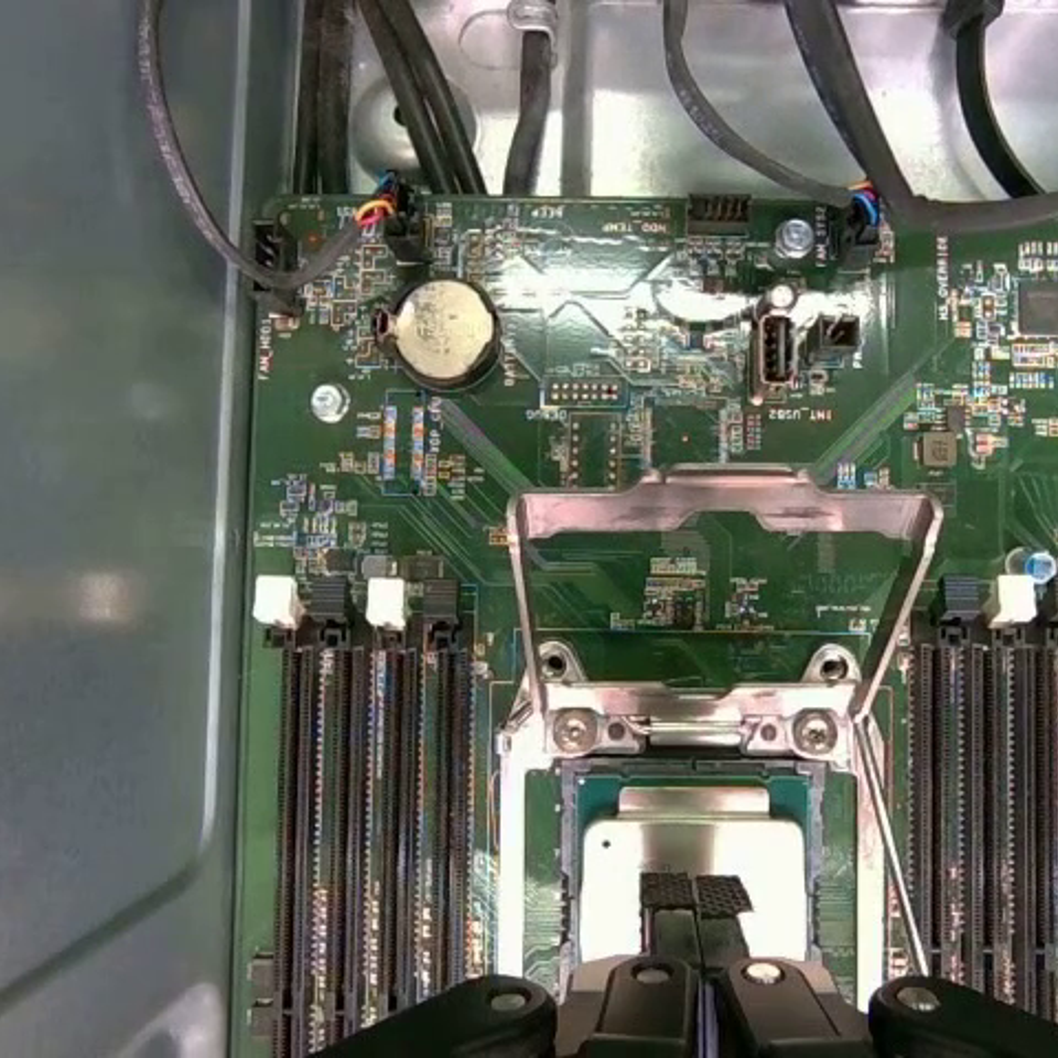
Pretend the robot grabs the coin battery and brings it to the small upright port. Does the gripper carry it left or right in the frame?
Right.
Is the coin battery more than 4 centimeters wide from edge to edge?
No.
